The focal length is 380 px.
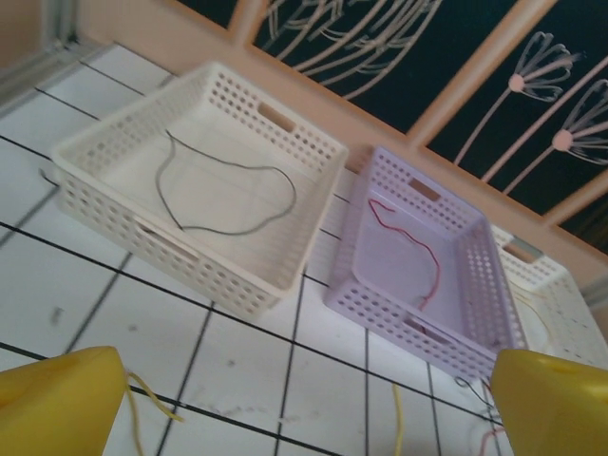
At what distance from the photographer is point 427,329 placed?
452 mm

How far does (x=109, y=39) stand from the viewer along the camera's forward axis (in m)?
0.617

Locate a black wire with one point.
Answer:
(226,233)

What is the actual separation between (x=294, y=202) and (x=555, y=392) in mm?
508

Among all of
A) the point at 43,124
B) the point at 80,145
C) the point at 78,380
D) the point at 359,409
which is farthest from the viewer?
the point at 43,124

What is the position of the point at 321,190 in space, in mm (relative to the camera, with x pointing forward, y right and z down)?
(558, 29, -59)

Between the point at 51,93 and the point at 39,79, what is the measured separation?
3.6cm

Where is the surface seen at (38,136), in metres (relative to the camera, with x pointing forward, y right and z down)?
(0.429, -0.304, -0.108)

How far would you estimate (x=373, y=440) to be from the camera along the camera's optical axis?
394mm

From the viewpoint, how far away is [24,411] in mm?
64

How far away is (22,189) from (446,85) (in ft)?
1.978

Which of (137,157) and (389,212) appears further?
(389,212)

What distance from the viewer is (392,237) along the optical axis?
2.131ft

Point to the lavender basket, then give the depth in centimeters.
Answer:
(380, 304), 44.5 centimeters

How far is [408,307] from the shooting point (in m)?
0.428

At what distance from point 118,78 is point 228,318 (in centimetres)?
41.2

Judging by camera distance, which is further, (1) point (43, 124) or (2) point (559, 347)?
(2) point (559, 347)

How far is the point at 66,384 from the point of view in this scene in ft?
0.242

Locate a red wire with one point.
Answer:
(438, 266)

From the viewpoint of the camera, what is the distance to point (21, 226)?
35.6 cm
